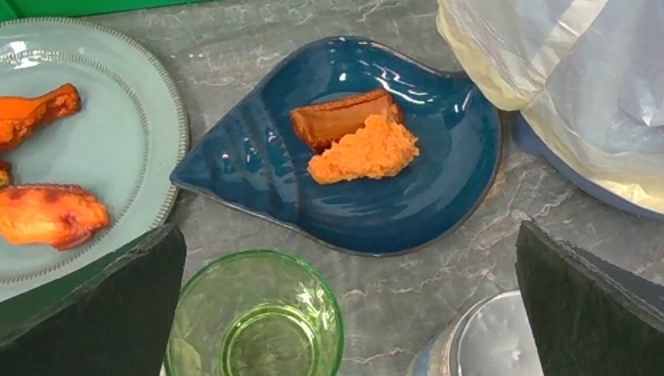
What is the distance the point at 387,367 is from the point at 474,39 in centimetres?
19.9

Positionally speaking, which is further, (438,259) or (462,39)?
(438,259)

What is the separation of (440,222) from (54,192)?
0.242 m

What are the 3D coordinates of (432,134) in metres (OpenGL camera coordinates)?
(0.069, 0.037, -0.389)

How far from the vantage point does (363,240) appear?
35.7 cm

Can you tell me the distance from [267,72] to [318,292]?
203mm

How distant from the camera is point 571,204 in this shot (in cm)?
39.1

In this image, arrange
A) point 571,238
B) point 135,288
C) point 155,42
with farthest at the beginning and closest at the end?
point 155,42 > point 571,238 > point 135,288

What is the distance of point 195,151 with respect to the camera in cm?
37.1

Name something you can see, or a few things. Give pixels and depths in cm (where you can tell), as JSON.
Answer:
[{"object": "green glass", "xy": [254, 342]}, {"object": "blue shell dish", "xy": [431, 135], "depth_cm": 38.8}, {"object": "silver lid", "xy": [491, 375], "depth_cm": 20.8}, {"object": "counter", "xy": [378, 262], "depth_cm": 37.6}]

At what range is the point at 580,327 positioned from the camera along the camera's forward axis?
10.8 cm

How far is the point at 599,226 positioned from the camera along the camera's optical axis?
0.385m

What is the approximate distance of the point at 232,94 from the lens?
1.385 feet

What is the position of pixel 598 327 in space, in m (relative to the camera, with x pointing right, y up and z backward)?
(0.047, -0.024, -0.100)

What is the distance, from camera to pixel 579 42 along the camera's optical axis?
23.4 cm

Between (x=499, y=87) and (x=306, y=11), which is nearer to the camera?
(x=499, y=87)

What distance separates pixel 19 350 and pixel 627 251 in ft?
1.259

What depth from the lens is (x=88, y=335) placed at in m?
0.099
